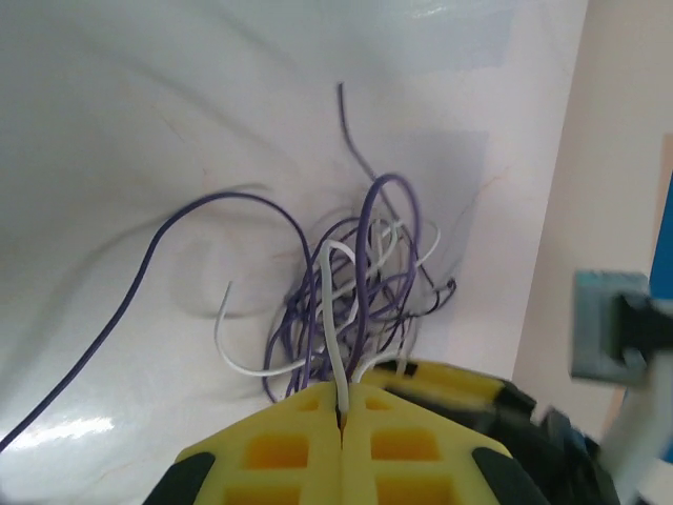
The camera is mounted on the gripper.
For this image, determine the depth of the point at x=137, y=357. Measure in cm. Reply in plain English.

The point at x=137, y=357 appears at a camera distance of 12.6 cm.

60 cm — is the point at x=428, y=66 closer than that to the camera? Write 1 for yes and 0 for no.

1

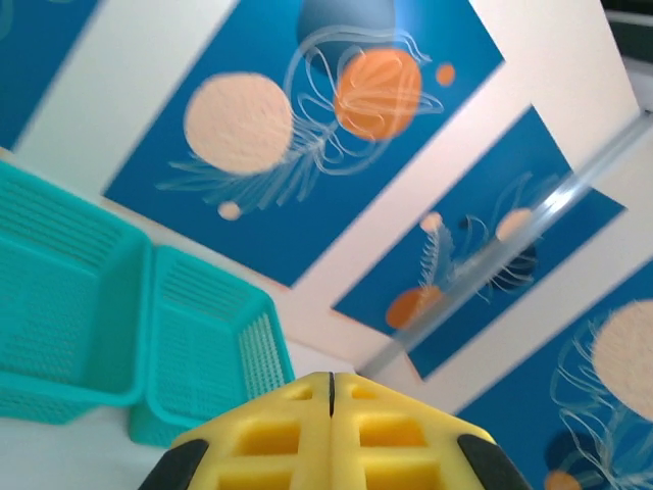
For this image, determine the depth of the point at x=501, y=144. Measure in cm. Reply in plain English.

The point at x=501, y=144 appears at a camera distance of 83.5 cm.

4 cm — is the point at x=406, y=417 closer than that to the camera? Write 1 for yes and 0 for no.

0

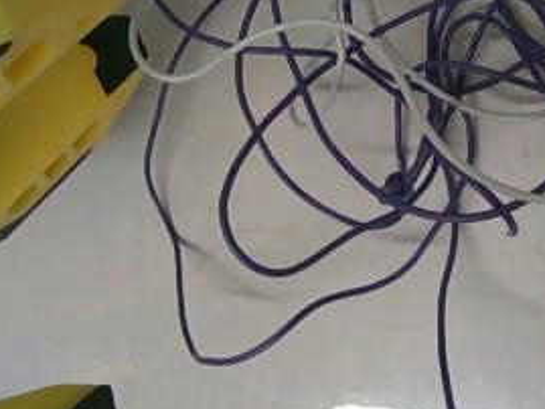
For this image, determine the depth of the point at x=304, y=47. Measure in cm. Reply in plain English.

The point at x=304, y=47 appears at a camera distance of 22.7 cm.

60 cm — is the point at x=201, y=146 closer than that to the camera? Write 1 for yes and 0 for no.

1

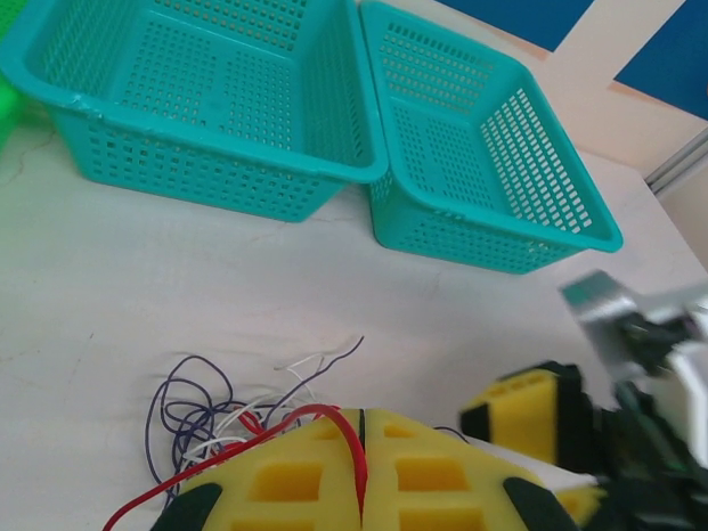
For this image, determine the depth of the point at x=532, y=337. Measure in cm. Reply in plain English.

The point at x=532, y=337 appears at a camera distance of 46.4 cm.

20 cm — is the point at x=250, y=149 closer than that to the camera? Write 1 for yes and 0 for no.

0

